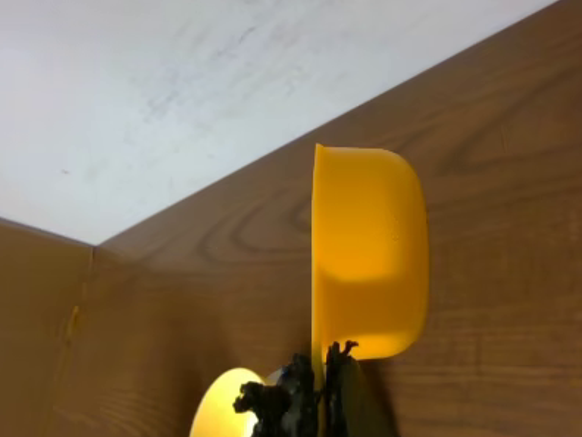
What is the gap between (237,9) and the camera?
396 millimetres

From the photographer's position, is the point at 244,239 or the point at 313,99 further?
the point at 244,239

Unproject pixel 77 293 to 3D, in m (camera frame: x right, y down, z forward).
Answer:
(-0.456, 0.160, 1.029)

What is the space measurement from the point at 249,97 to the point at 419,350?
1.006 feet

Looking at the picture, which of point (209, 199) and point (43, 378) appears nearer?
point (209, 199)

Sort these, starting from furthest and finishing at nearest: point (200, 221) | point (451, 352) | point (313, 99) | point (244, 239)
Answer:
1. point (200, 221)
2. point (244, 239)
3. point (313, 99)
4. point (451, 352)

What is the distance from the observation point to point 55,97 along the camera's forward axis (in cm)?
54.9

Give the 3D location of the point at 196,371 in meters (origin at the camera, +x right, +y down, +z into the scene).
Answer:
(-0.113, 0.183, 0.571)

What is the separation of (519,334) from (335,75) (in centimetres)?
28.4

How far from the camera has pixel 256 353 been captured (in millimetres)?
488

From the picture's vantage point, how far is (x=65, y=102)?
1.820ft

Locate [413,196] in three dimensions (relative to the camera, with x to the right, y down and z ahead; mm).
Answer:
(30, -5, 114)

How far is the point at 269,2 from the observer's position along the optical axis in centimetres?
38.4

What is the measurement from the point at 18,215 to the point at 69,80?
544mm

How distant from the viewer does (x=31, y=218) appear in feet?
3.139

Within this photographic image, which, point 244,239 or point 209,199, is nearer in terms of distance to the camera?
point 244,239

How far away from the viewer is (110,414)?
71.8 centimetres

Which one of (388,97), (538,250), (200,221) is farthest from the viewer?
(200,221)

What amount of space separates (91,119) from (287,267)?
0.304 m

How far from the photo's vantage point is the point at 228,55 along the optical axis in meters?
0.447

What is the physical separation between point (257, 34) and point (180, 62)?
0.091 metres

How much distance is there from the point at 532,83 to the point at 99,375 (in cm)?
77.4

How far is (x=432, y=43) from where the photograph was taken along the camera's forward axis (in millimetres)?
404
